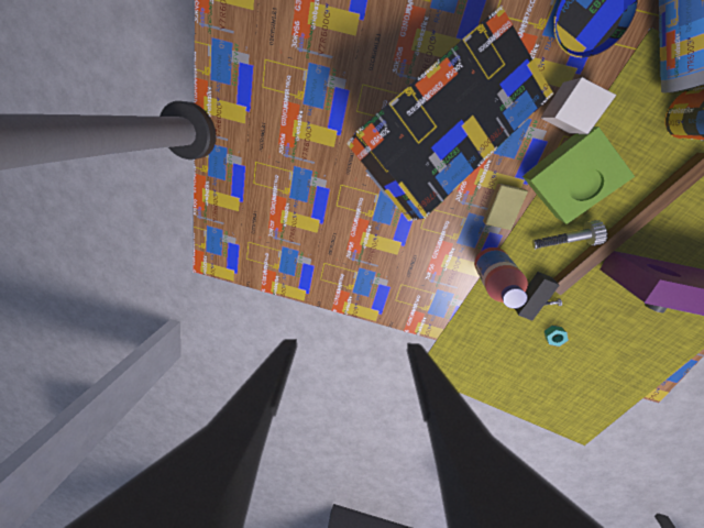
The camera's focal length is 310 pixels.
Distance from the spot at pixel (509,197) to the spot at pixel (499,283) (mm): 137
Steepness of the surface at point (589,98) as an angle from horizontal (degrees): 0
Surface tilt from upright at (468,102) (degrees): 59
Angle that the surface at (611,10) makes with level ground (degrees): 0
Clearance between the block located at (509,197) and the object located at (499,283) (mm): 38
